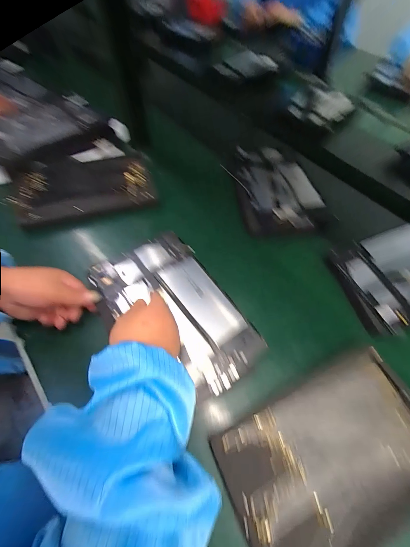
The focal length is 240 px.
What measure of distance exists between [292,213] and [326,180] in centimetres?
15.8

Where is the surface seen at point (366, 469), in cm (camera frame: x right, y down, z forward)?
(17.6, 21.3, 26.0)

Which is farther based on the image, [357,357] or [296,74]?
[296,74]

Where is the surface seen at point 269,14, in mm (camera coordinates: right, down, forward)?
(220, -884, 814)

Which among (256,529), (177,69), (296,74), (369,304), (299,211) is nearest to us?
(256,529)

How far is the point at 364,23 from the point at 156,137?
0.85m

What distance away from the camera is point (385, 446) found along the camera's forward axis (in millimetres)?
273

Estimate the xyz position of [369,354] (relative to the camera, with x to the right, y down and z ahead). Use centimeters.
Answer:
(21.9, 10.8, 31.8)

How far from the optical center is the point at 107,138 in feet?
1.85

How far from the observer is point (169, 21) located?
1.10 meters

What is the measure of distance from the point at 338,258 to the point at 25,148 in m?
0.63

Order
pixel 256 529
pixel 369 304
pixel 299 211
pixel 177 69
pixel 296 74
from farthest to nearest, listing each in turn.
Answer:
pixel 177 69, pixel 296 74, pixel 299 211, pixel 369 304, pixel 256 529

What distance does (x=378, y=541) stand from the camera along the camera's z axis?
0.23 m

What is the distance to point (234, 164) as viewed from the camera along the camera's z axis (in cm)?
54.0

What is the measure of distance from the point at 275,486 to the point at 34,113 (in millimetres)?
790

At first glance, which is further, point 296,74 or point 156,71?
point 156,71

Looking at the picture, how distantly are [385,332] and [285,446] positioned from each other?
0.712ft

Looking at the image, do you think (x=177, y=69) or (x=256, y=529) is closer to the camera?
(x=256, y=529)

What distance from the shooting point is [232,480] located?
25.5 centimetres

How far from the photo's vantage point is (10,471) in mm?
209

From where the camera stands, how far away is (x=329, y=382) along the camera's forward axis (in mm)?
306

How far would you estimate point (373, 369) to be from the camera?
1.016 feet

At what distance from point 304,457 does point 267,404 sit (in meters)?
0.06
